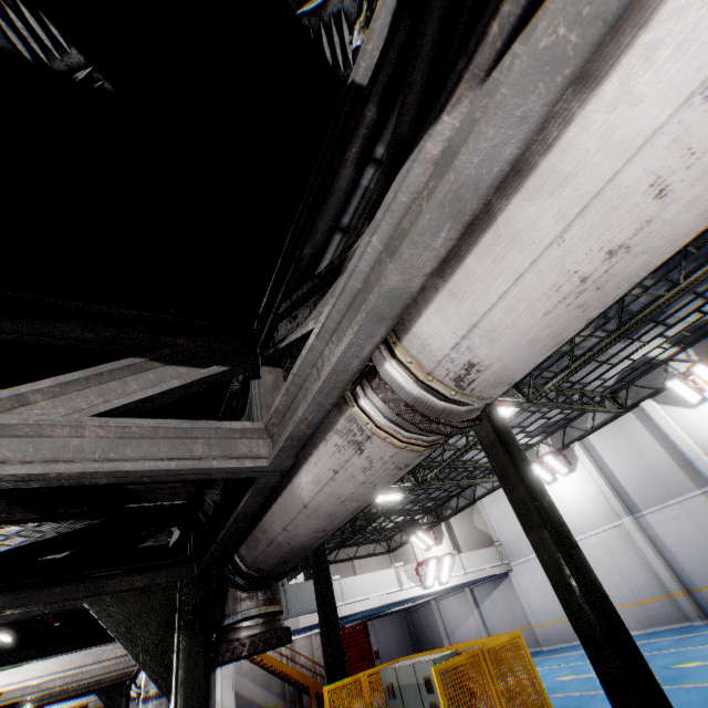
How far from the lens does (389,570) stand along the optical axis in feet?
59.0

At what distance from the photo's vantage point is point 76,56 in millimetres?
994

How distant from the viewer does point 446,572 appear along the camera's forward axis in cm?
1872

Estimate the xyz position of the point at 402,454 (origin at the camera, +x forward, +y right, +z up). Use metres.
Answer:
(1.25, 0.17, -0.35)

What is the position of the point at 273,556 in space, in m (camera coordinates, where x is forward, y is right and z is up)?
(2.02, -0.46, -1.16)

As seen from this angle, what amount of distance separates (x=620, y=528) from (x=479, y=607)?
11320 mm

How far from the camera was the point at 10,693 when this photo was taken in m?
5.61

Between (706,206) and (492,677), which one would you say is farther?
(492,677)

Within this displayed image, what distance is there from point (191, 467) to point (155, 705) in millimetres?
8709

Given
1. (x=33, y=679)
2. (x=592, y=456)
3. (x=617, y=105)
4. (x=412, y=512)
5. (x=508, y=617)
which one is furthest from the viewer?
(x=412, y=512)

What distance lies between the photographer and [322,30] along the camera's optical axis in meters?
1.08

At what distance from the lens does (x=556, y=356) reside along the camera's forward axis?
13633 millimetres

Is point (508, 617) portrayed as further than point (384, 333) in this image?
Yes

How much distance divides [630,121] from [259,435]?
4.83ft

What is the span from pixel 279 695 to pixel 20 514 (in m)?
28.2

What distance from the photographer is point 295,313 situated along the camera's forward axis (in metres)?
1.49

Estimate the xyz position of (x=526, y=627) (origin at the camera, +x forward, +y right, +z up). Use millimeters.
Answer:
(20422, 9924, -15795)

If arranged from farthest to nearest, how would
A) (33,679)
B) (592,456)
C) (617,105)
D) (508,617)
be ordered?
(508,617), (592,456), (33,679), (617,105)

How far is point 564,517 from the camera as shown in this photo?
1916cm

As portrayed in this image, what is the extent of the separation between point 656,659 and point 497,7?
17934 mm

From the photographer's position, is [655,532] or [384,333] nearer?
[384,333]

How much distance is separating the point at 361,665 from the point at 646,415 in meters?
24.8

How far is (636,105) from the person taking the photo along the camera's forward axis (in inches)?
23.4
